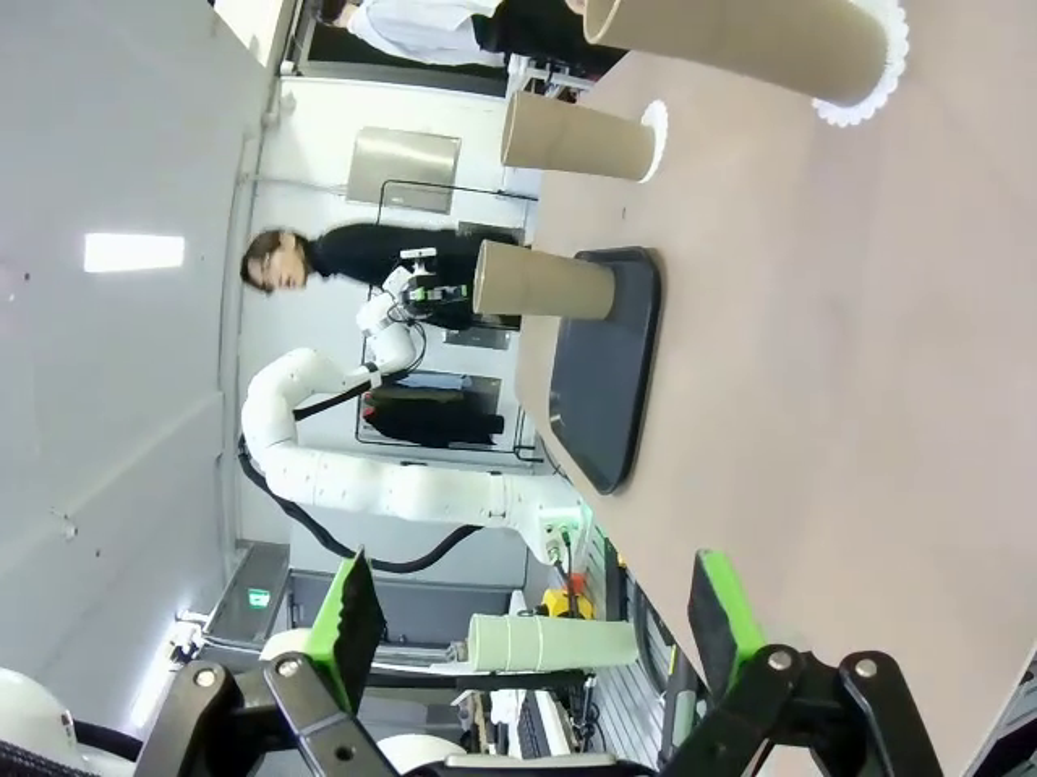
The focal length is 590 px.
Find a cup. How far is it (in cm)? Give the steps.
Pixel: (520, 282)
Endpoints: (475, 276), (613, 288)
Size in pixels = sqrt((613 - 475)^2 + (288 - 276)^2) = 139 px
True size: about 16.1 cm
Distance = focal length * true size / size in pixels = 590 * 16.1 / 139 = 68.3 cm
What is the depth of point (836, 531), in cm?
28.2
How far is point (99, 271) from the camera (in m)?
2.227
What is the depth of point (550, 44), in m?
2.199
